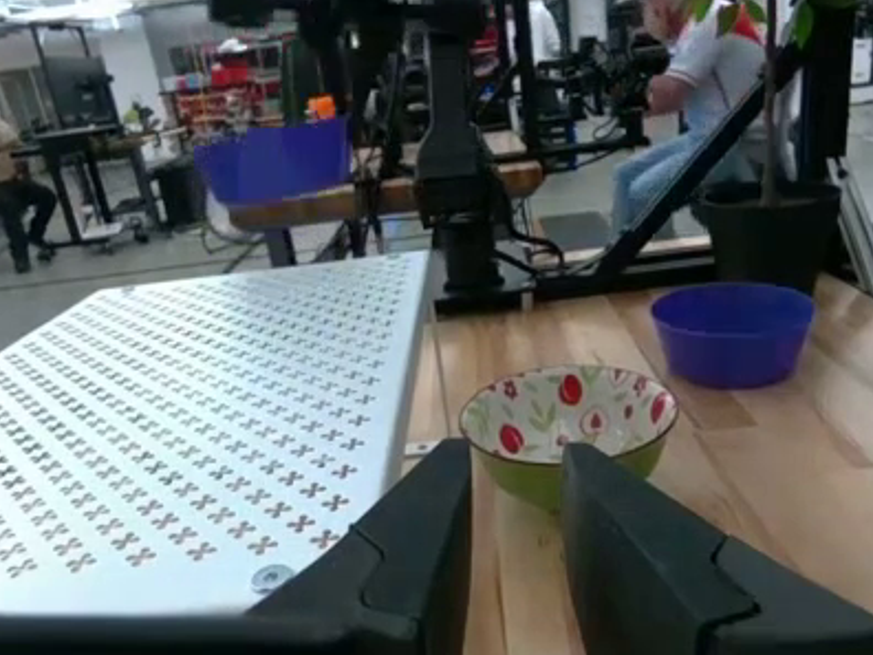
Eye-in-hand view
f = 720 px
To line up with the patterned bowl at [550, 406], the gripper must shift right.
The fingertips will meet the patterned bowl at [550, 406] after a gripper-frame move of 4.2 cm to the right, 12.6 cm down and 31.0 cm forward.
